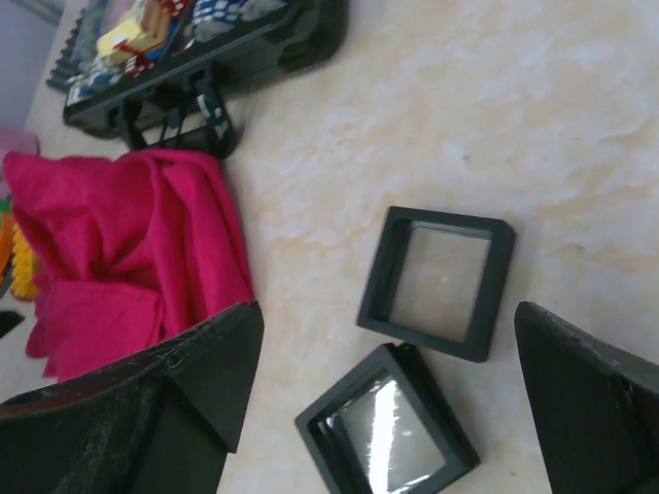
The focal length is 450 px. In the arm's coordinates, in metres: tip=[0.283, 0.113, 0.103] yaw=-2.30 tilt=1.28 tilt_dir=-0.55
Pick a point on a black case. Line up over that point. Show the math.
Black case: at (276, 45)
Where the gripper would land: (471, 342)
Gap right in the picture ≈ -0.120 m
Gap up in the picture ≈ 0.216 m
Picture right, in the arm's axes = (cos(yaw), sin(yaw)) = (cos(-2.30), sin(-2.30)) = (-0.666, -0.746)
Picture up, in the arm's axes = (-sin(yaw), cos(yaw)) = (0.746, -0.666)
Move = gap right × picture right + gap up × picture up = -0.120 × (-0.666, -0.746) + 0.216 × (0.746, -0.666) = (0.241, -0.054) m
New position = tip + move = (0.283, 0.113) + (0.241, -0.054) = (0.524, 0.059) m
Distance to move = √(0.241² + (-0.054)²) = 0.247 m
Already lined up (within 0.02 m)? 0.247 ≥ 0.02, so no
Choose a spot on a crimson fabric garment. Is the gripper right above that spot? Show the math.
Crimson fabric garment: at (128, 221)
Where the gripper would land: (471, 342)
Gap right in the picture ≈ -0.262 m
Gap up in the picture ≈ 0.110 m
Picture right, in the arm's axes = (cos(yaw), sin(yaw)) = (cos(-2.30), sin(-2.30)) = (-0.666, -0.746)
Picture up, in the arm's axes = (-sin(yaw), cos(yaw)) = (0.746, -0.666)
Move = gap right × picture right + gap up × picture up = -0.262 × (-0.666, -0.746) + 0.110 × (0.746, -0.666) = (0.257, 0.122) m
New position = tip + move = (0.283, 0.113) + (0.257, 0.122) = (0.540, 0.235) m
Distance to move = √(0.257² + 0.122²) = 0.284 m
Lined up (within 0.02 m)? 0.284 ≥ 0.02, so no
